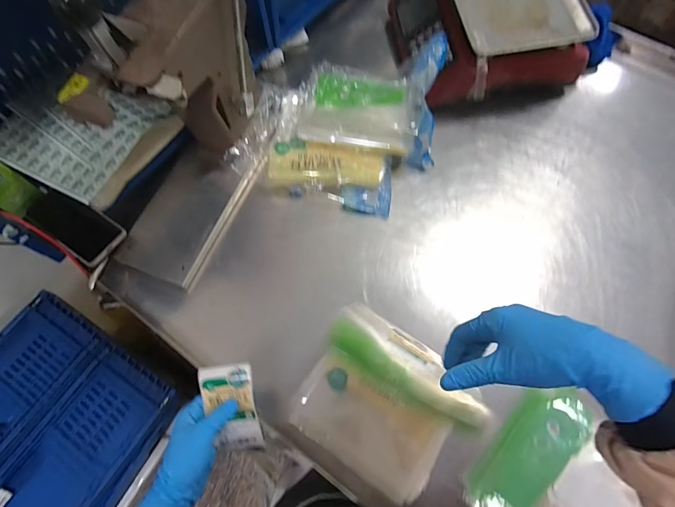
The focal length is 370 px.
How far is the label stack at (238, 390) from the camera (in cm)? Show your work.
Endpoints: (222, 365), (238, 447)
Actual size ≈ 10.7 cm
Apparent size = √((238 - 222)² + (447 - 365)²) = 84 px
Depth = focal length × actual size / apparent size = 370 × 10.7 / 84 = 47.1 cm
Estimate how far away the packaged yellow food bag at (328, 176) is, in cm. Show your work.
Endpoints: (268, 161), (390, 188)
Actual size ≈ 24.0 cm
Apparent size = √((390 - 268)² + (188 - 161)²) = 125 px
Depth = focal length × actual size / apparent size = 370 × 24.0 / 125 = 71.0 cm
